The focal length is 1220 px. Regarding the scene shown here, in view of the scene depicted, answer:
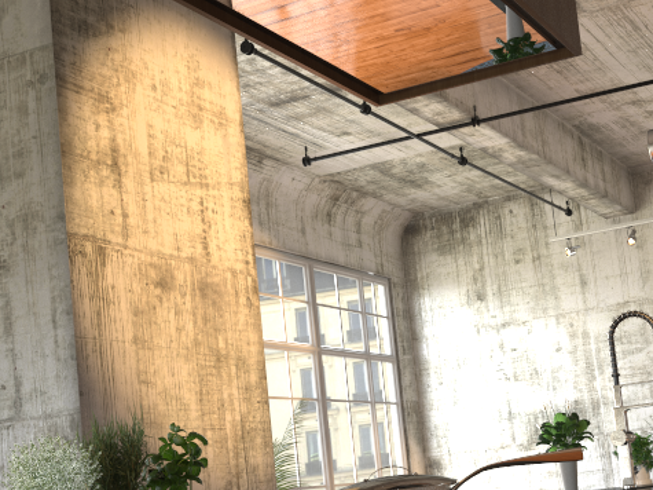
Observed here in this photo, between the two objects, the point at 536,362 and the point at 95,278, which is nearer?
the point at 95,278

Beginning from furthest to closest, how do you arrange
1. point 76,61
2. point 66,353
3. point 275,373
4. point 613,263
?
point 613,263
point 275,373
point 76,61
point 66,353

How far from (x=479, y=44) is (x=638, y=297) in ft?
41.7

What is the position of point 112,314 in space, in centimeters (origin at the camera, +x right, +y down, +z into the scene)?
(-97, 32, 571)

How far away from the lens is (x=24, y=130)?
18.9 ft

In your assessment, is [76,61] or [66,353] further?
[76,61]

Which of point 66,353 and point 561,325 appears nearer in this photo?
point 66,353

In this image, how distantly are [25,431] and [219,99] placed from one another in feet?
7.29

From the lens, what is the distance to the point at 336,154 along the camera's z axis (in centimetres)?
1180

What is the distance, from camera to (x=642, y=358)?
15.3 metres

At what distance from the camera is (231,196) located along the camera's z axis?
678cm

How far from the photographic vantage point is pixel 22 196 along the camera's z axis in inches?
225

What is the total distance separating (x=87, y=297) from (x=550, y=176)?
8.67 meters

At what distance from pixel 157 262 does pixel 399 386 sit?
10.8 meters

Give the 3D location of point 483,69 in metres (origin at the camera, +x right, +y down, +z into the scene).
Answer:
(0.46, -0.51, 3.60)

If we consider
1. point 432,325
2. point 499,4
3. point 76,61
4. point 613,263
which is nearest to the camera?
point 499,4

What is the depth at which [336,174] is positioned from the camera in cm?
1488

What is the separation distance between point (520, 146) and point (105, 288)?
7184 millimetres

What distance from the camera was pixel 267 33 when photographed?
10.6 ft

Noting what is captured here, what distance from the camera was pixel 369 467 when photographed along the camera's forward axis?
15.5m

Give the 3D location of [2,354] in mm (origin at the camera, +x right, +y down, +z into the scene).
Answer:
(-1445, 498, 5656)

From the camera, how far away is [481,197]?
16.6 metres

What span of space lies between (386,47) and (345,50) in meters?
0.11
